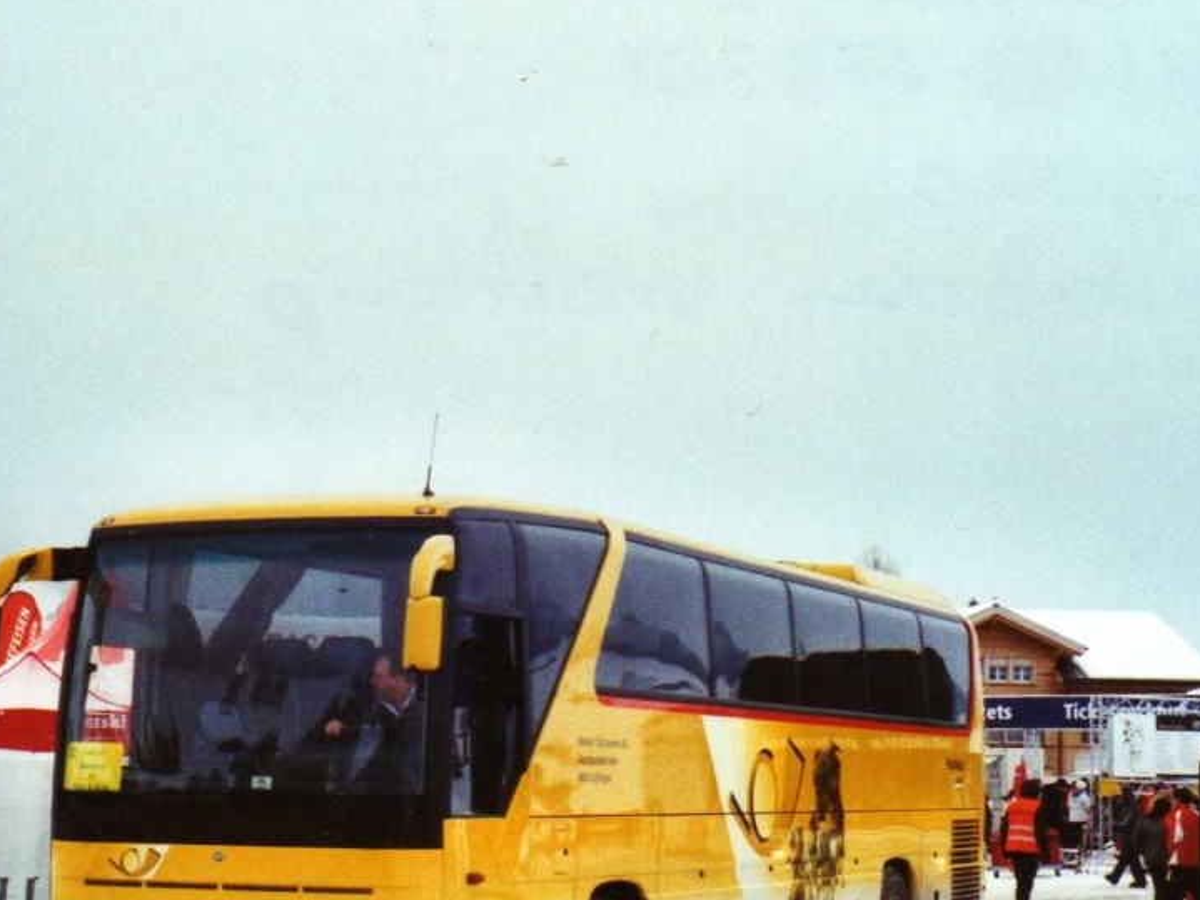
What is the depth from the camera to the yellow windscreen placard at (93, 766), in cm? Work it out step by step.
Edge pixels: (64, 766), (123, 766)
True span across the view ≈ 33.0 cm
Apparent span = 123 - 64 = 59 px
Focal length ≈ 1970 px
Distance from the camera = focal length * true span / apparent span = 1970 * 33.0 / 59 = 1101.9 cm
